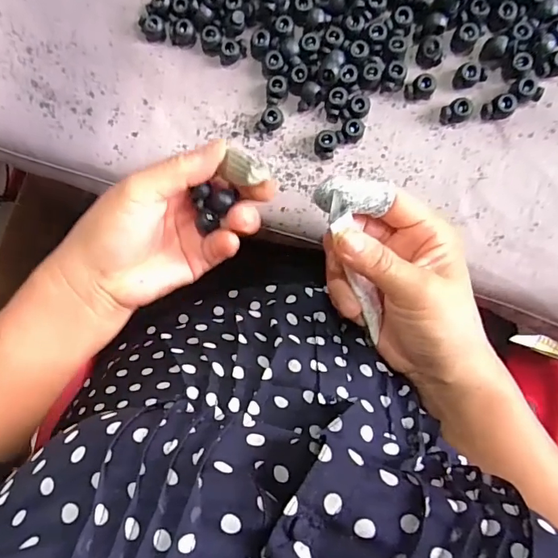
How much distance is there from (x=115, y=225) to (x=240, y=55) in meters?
0.181

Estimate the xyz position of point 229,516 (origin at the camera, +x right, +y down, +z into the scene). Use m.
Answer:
(-0.020, 0.094, 0.173)

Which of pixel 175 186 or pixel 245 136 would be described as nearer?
pixel 175 186

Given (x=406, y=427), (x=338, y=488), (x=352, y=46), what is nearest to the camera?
(x=338, y=488)

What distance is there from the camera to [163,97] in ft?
1.147

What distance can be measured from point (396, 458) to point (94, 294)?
0.189 metres

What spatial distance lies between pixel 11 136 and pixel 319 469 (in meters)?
0.342

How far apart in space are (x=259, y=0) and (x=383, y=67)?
101mm

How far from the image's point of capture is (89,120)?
13.70 inches

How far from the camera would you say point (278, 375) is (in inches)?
10.65

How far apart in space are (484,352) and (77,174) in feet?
1.036

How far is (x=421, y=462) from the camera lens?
0.769 feet

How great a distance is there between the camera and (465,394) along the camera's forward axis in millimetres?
283

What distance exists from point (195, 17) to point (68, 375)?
27.4 cm

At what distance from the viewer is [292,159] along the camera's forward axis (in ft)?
1.141

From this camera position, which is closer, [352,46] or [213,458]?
[213,458]

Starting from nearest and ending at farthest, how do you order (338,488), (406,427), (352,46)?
(338,488), (406,427), (352,46)

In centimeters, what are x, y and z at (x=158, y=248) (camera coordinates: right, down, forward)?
(-7.8, -1.9, 28.3)

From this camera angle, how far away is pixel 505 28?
0.346 metres

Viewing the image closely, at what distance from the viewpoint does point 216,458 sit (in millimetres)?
192

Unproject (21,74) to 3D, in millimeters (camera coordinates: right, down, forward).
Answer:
(-208, -165, 350)

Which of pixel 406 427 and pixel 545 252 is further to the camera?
pixel 545 252

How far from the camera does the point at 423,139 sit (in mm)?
350
